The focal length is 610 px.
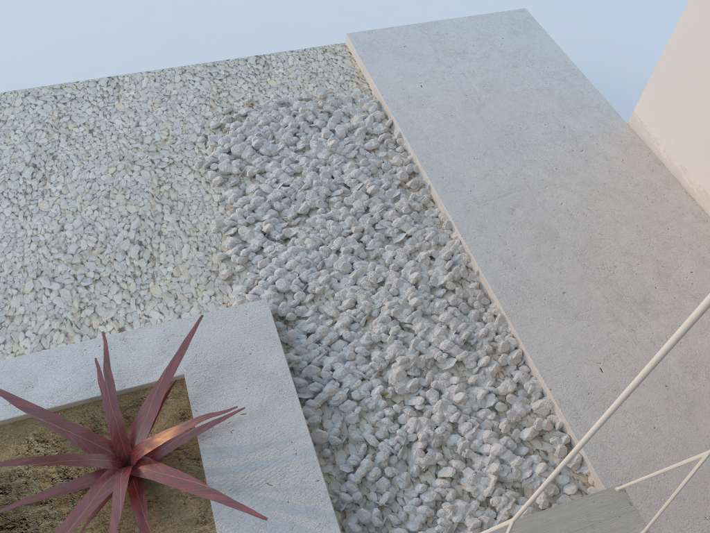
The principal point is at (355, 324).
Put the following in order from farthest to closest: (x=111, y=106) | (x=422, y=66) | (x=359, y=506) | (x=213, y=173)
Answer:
(x=422, y=66) > (x=111, y=106) > (x=213, y=173) > (x=359, y=506)

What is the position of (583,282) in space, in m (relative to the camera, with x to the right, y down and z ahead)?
(0.88, -0.16, 2.37)

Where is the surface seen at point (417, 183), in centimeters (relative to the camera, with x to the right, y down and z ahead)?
(27, -62, 268)

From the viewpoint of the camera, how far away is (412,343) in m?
2.19

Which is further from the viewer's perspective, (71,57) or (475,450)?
(71,57)

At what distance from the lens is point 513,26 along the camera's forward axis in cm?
337

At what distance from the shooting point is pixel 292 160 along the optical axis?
273 centimetres

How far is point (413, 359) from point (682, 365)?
3.16ft

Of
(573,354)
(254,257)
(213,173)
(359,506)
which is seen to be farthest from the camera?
(213,173)

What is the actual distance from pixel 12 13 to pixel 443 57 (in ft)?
10.8

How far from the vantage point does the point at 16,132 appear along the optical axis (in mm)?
2768

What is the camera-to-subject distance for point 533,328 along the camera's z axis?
2237mm

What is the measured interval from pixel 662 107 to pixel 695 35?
12.6 inches

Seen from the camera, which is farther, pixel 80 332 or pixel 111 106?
pixel 111 106

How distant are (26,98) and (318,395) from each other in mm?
2121

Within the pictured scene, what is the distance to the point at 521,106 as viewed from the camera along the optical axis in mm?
2974

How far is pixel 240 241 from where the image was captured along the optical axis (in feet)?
8.02

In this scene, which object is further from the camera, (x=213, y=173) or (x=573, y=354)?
(x=213, y=173)

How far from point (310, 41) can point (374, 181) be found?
2.30 metres

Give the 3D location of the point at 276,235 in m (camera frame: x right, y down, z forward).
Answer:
(-0.32, -0.36, 2.47)

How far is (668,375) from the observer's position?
2.15 metres

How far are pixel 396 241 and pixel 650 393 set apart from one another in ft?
3.60

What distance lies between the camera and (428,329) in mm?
2242
